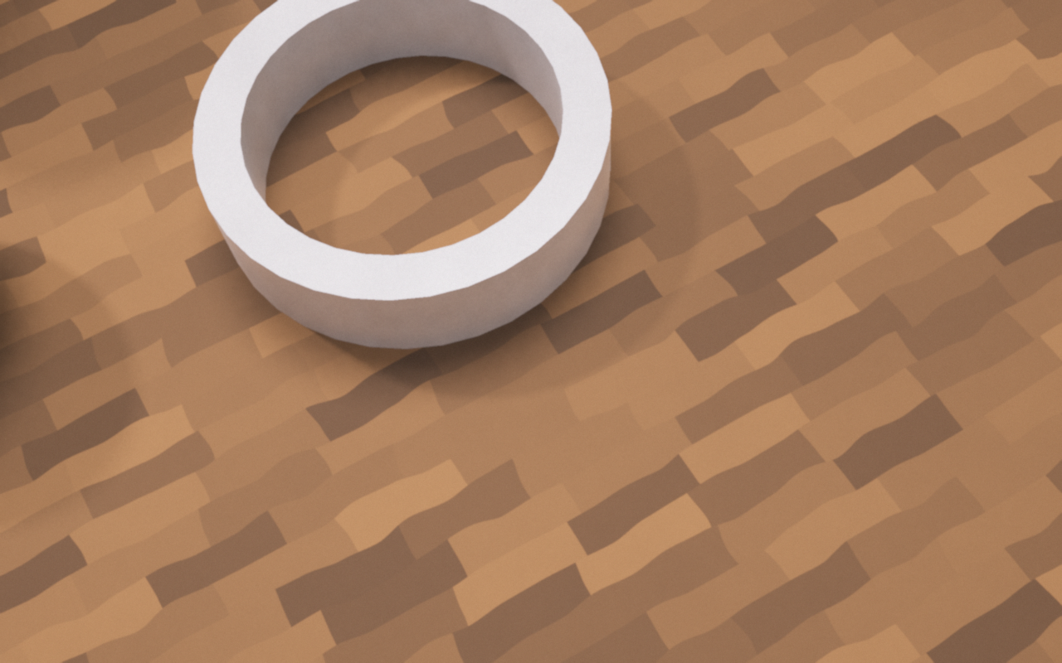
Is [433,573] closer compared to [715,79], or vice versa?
[433,573]

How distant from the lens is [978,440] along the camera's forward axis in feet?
0.86

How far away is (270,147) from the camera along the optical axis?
0.30 meters

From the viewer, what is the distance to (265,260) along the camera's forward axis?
0.26 metres

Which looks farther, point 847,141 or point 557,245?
point 847,141

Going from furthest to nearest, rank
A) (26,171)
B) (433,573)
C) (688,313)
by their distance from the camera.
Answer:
(26,171) → (688,313) → (433,573)

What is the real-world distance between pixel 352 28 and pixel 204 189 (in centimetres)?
6.2

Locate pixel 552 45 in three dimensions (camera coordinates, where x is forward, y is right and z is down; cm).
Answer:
(28.7, 0.5, -6.9)

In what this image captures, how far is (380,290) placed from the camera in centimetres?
25.8

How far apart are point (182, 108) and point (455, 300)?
10.5 centimetres

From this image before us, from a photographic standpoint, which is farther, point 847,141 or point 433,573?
point 847,141

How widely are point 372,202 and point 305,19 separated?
0.157ft

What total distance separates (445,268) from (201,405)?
67mm

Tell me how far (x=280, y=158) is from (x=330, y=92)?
24mm

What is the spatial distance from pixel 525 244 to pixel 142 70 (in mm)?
129

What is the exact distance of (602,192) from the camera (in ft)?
0.93

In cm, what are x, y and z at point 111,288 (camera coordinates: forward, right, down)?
(29.0, -10.2, -1.0)

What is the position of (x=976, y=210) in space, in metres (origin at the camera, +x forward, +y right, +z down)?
(0.288, 0.108, -0.029)

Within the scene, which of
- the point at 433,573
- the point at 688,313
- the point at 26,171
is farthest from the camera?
the point at 26,171

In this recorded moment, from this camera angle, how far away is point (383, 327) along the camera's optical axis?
27.0 cm

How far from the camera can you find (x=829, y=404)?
267 millimetres

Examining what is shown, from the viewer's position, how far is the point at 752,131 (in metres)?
0.30

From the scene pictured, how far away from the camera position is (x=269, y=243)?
26.5 centimetres
